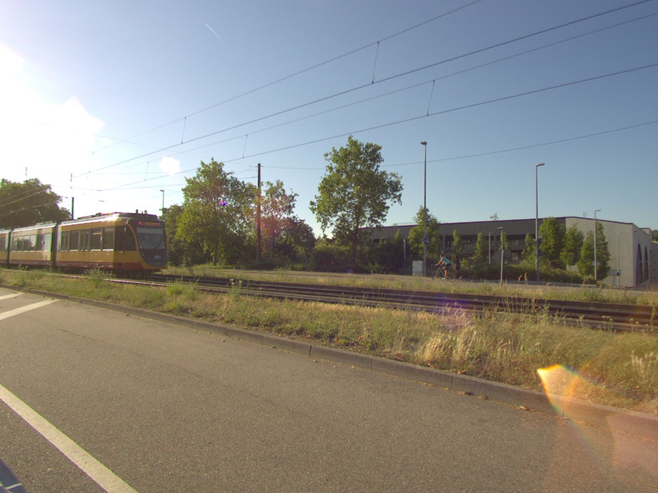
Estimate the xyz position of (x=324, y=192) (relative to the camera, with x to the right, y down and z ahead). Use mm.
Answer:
(-449, -4537, 35459)

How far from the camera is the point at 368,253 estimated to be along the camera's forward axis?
43116 millimetres

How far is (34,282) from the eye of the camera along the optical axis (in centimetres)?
1714

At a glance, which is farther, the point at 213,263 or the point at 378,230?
the point at 213,263

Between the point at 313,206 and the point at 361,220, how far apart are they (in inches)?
221

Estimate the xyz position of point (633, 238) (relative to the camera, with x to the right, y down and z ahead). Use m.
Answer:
(55.04, -1.41, 77.83)

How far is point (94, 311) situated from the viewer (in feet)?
32.7

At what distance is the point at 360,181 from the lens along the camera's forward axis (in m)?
33.8

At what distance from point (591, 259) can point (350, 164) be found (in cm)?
3509

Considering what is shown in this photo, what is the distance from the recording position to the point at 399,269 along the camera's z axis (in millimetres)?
33965

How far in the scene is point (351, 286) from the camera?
54.1ft

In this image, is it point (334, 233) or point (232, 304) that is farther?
point (334, 233)

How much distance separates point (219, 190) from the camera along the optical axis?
50759 mm

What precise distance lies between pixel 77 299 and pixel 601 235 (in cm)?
8760

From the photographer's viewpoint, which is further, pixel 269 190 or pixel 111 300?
pixel 269 190

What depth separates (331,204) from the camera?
3513 cm

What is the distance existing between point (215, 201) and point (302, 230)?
17.3 m

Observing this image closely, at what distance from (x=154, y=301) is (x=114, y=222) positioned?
1591 centimetres

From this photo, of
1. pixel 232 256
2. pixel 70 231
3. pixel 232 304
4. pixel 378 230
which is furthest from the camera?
pixel 232 256

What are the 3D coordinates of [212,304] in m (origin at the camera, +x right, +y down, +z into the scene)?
(-2.79, 1.34, 9.72)

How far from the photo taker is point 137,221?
2170cm

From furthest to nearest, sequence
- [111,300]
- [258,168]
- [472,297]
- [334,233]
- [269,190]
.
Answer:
[258,168] > [269,190] > [334,233] > [472,297] > [111,300]

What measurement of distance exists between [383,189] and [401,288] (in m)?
19.8
